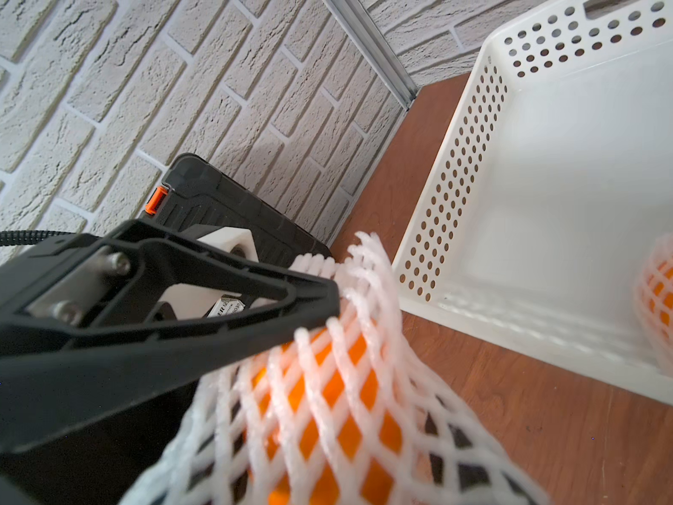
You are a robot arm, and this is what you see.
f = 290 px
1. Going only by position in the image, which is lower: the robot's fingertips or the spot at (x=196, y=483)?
the spot at (x=196, y=483)
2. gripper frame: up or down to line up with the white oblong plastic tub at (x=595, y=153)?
up
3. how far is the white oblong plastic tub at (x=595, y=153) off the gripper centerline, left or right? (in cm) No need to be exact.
24 centimetres to the right
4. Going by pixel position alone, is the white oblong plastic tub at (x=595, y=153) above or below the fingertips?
above
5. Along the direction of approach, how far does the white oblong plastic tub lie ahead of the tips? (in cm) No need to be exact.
22 centimetres
